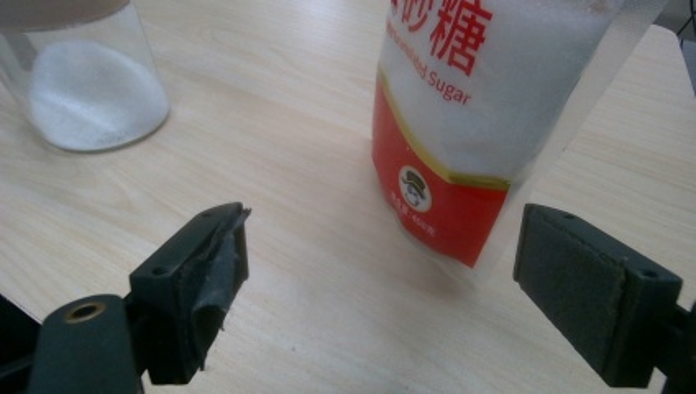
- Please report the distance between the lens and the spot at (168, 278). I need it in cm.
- 6 cm
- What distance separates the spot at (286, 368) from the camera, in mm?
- 142 mm
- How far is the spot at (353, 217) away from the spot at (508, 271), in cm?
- 8 cm
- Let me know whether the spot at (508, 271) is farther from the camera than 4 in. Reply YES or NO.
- YES
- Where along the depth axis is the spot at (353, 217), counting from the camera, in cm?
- 20 cm
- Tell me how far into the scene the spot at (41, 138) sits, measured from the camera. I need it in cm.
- 23 cm
